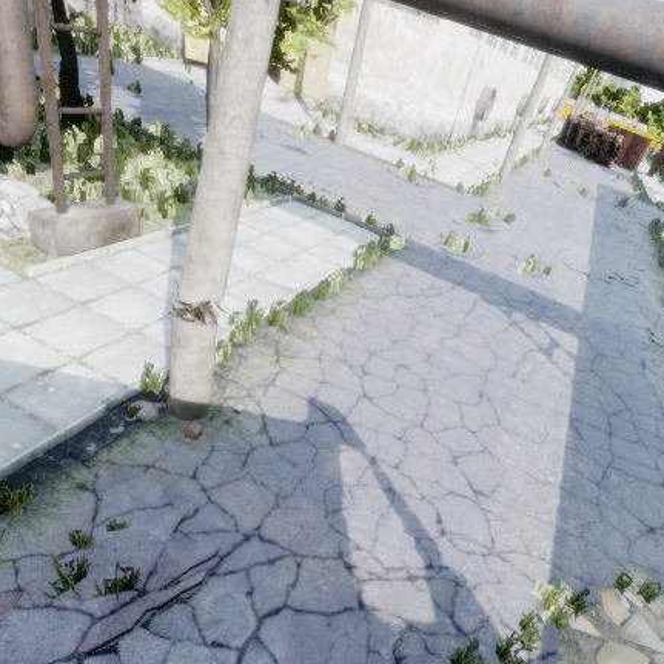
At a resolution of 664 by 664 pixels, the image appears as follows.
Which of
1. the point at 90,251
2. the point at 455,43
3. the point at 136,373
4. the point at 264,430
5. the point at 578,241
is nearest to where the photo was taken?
the point at 264,430

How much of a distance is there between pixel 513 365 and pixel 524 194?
57.2 feet

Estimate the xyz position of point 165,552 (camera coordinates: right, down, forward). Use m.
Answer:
(-1.57, 2.13, 4.77)

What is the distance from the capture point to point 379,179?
19.2 meters

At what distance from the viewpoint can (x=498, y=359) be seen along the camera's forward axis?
9390 mm

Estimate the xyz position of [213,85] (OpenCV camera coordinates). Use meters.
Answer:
(-2.64, -5.63, 12.50)

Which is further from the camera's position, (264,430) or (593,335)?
(593,335)

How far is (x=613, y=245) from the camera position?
1981 centimetres

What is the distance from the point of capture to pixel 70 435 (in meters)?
5.74

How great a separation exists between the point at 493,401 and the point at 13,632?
6.80 metres

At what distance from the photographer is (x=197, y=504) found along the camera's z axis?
5.30 meters

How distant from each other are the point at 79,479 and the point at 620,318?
1313 centimetres

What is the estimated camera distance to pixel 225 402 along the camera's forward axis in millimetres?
6768

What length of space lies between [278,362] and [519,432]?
4.00 meters

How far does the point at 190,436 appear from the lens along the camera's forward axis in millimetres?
6055

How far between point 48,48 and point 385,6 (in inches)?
869

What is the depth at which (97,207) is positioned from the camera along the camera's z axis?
9.71 metres

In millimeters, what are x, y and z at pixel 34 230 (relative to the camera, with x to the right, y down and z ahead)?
(-4842, -1611, 9049)

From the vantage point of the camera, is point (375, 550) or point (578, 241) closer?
point (375, 550)

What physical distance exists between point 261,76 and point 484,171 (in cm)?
2402

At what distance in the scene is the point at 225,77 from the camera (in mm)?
4866

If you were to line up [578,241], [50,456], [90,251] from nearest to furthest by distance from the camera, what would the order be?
[50,456]
[90,251]
[578,241]

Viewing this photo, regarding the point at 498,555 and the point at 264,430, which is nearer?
the point at 498,555
